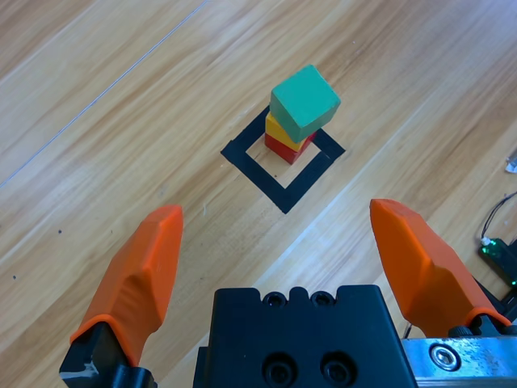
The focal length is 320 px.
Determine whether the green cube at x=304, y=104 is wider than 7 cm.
no

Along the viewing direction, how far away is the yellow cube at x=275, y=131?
30.7 cm

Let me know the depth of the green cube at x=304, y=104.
24.9 cm

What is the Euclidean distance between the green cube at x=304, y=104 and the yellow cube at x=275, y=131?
6.1 cm

